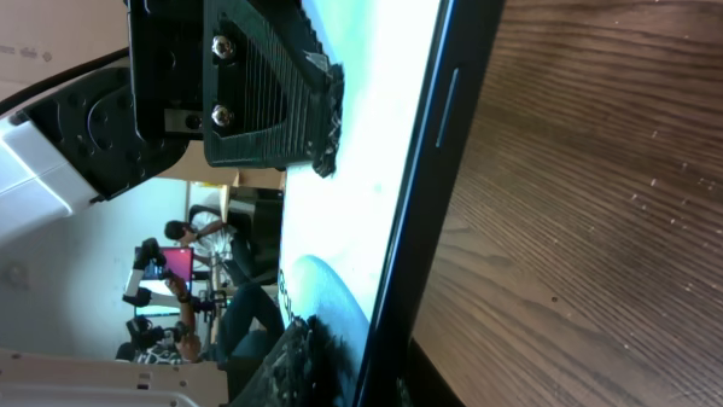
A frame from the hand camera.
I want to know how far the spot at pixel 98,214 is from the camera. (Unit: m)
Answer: The spot at pixel 98,214 sits about 3.518 m away.
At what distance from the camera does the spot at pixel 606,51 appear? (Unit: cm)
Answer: Depth: 20.6 cm.
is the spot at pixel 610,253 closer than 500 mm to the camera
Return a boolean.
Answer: True
